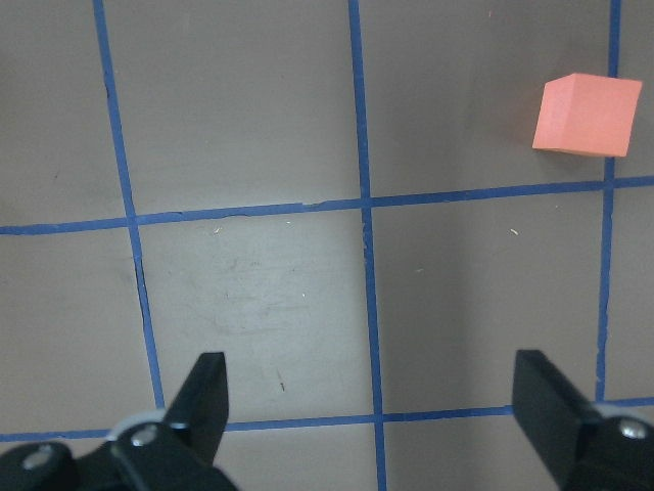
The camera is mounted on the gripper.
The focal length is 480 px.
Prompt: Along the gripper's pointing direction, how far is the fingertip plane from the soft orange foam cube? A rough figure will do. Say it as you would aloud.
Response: Eleven inches.

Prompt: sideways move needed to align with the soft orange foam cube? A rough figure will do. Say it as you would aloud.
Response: Right: eight inches.

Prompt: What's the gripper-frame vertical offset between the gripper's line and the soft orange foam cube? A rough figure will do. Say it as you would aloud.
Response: Up: four inches.

